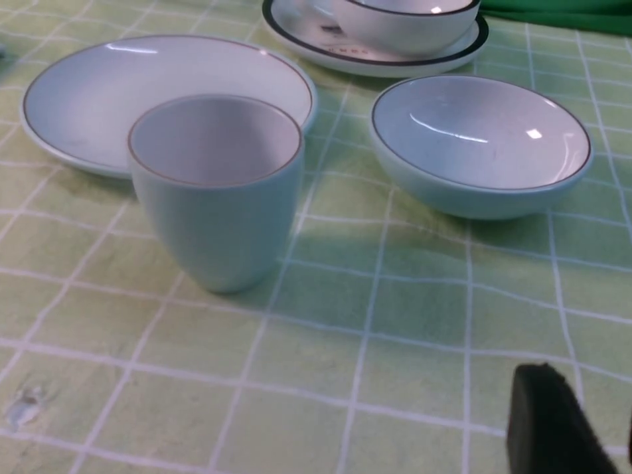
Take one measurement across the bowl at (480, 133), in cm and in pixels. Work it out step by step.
Physical size: about 12.1 cm
Edge pixels: (369, 128), (589, 169)
Apparent size = sqrt((589 - 369)^2 + (169 - 128)^2) = 224 px
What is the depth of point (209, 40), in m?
0.444
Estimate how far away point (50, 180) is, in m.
0.340
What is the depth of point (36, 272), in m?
0.289
